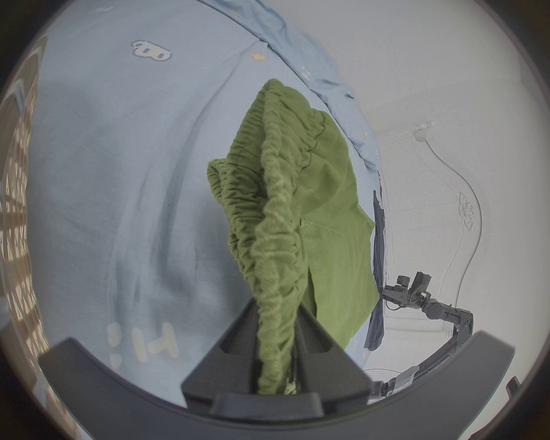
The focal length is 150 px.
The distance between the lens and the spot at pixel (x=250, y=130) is 0.068 meters.
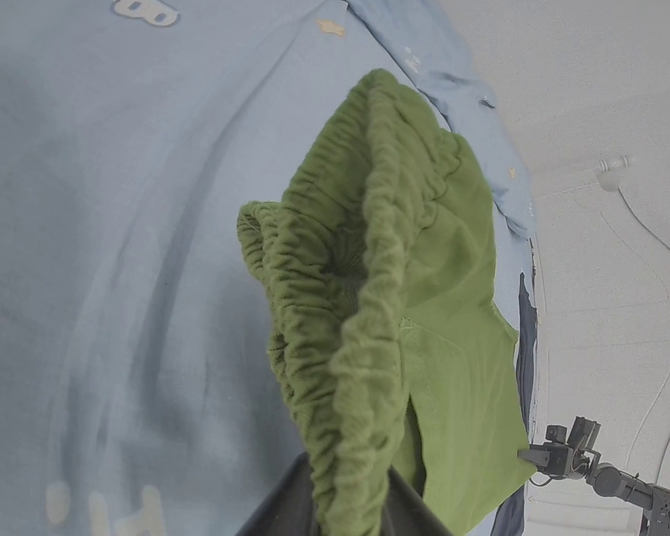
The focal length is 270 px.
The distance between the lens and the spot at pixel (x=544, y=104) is 1.148 meters.
